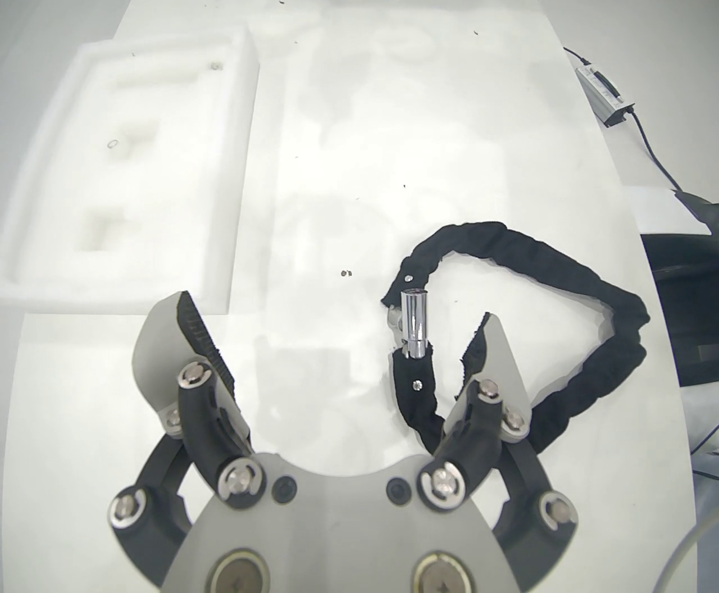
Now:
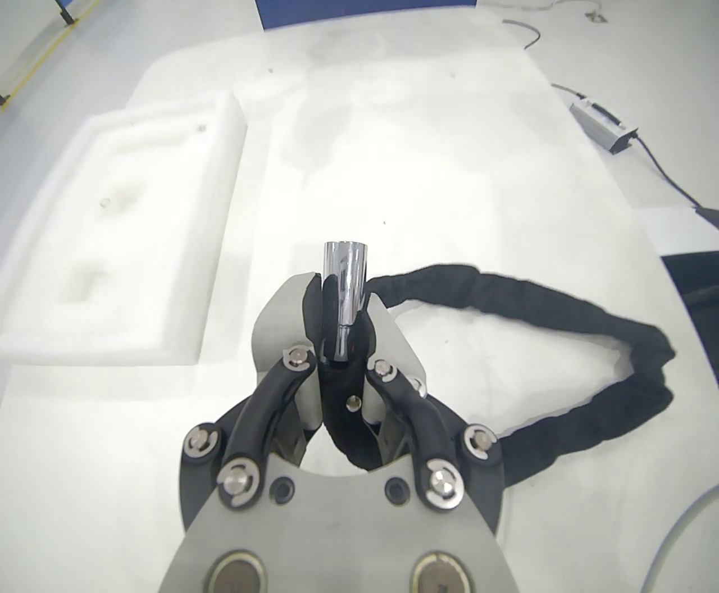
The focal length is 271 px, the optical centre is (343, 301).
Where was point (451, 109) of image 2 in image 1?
[474, 69]
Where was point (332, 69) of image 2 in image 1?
[350, 10]
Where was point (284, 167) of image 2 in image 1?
[303, 115]
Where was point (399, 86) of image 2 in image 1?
[421, 37]
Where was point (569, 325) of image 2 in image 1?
[565, 289]
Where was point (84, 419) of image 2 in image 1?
[113, 365]
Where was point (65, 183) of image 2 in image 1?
[63, 120]
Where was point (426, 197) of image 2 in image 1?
[447, 161]
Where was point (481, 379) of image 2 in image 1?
hidden
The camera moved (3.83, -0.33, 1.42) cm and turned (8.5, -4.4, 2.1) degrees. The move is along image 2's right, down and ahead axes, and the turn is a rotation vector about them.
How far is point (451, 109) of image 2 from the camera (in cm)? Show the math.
Match in image 1: (474, 69)
Lens distortion: too large to triangulate
Depth by eye ≈ 30.5 cm
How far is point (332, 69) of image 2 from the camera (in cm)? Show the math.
Match in image 1: (350, 10)
Lens distortion: too large to triangulate
Depth by eye ≈ 36.3 cm
